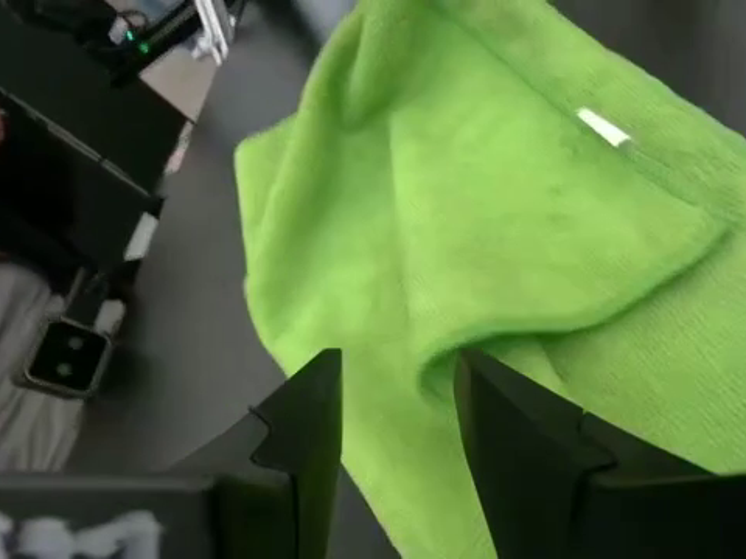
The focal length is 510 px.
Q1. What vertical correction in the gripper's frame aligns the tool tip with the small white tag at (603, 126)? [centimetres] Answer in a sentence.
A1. The TCP, moving up or down in gripper coordinates to center on the small white tag at (603, 126), needs to go 4.5 cm up.

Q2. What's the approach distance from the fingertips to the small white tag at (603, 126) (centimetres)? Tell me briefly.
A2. Approx. 8.8 cm.

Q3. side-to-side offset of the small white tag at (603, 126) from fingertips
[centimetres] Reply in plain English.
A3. 7.9 cm right to line up with the small white tag at (603, 126).

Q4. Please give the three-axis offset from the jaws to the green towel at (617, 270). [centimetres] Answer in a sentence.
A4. The fingertips need to go 7.2 cm right, 0.5 cm up and 4.9 cm forward.

